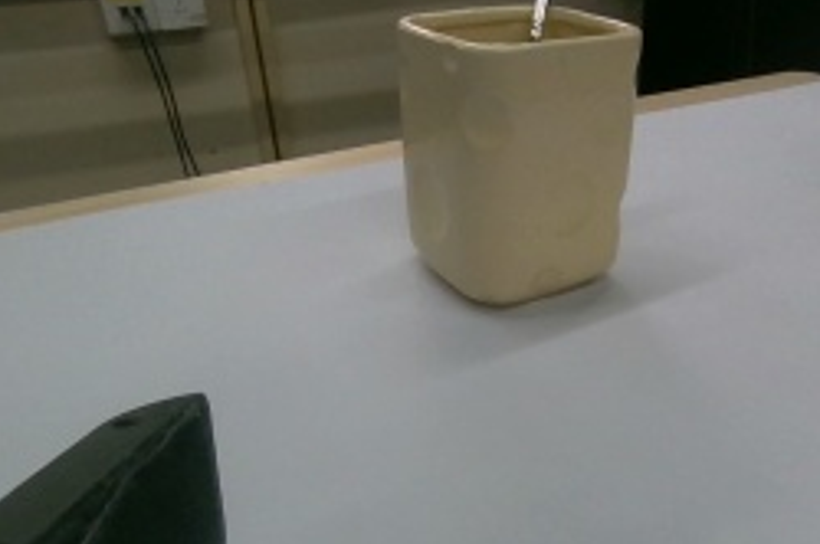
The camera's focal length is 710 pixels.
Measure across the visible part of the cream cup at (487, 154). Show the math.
Actual size ≈ 9.6 cm
Endpoints: (406, 158), (632, 149)
Size in the image = √((632 - 406)² + (158 - 149)²) = 226 px
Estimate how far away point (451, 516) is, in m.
0.218
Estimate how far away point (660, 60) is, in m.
1.439
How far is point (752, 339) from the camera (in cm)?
29.6
